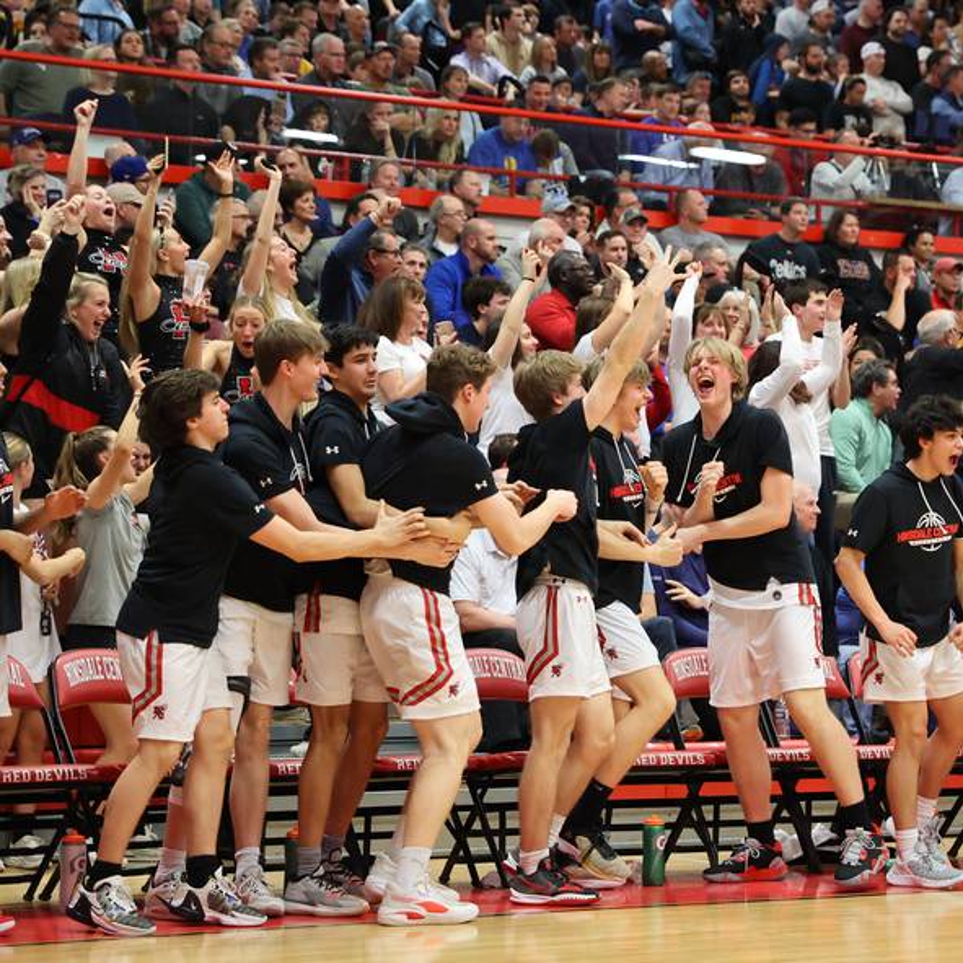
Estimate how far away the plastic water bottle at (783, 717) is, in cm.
962.5
